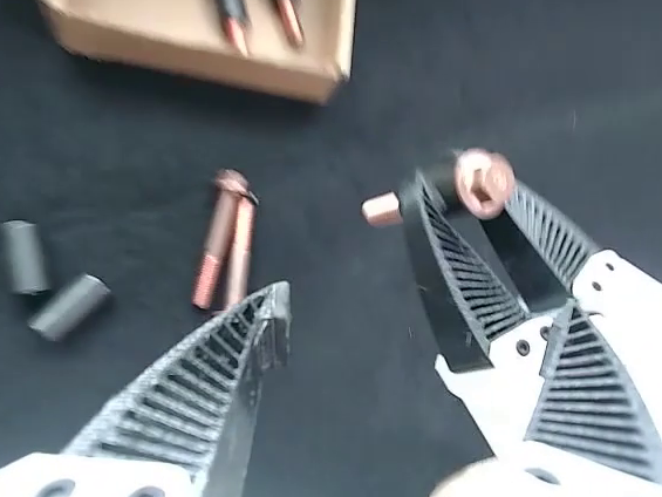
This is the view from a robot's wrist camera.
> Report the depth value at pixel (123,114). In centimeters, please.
Approximately 29.7 centimeters
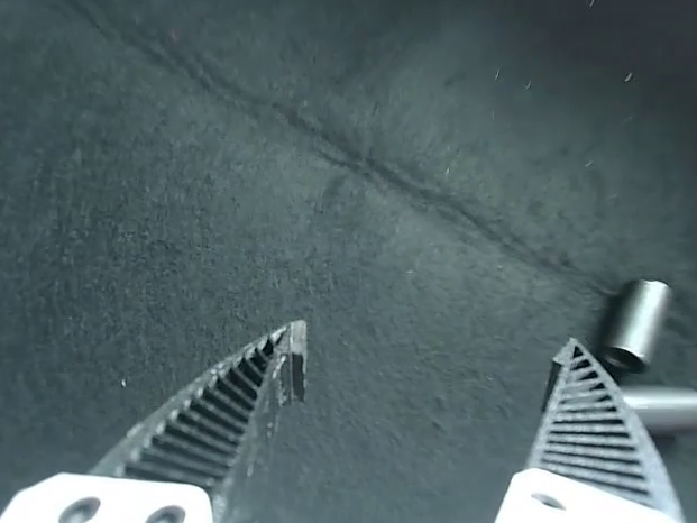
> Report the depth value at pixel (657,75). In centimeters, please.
Approximately 27.2 centimeters
